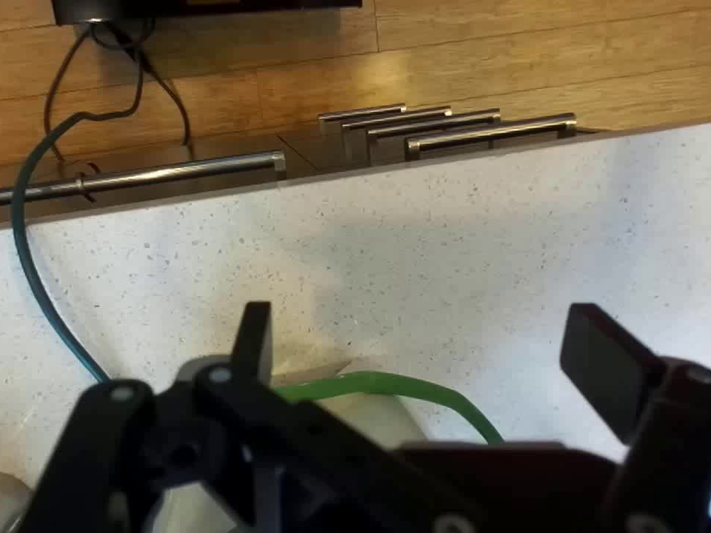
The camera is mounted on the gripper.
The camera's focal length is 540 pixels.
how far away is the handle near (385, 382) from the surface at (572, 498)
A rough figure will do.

32 cm.

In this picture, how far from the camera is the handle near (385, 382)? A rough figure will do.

41 cm.

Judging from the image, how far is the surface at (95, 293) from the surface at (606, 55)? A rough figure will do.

147 cm.

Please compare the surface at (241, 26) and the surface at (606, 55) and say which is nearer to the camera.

The surface at (241, 26).

